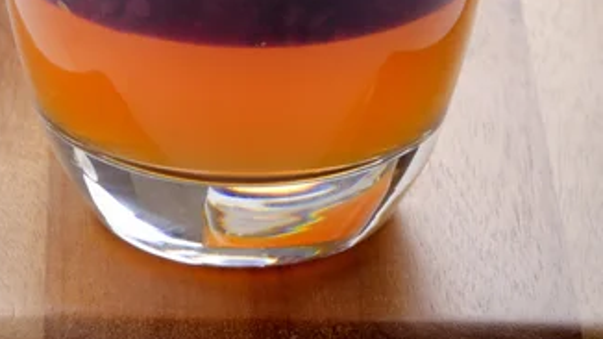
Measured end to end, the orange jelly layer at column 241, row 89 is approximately 6.5 cm.
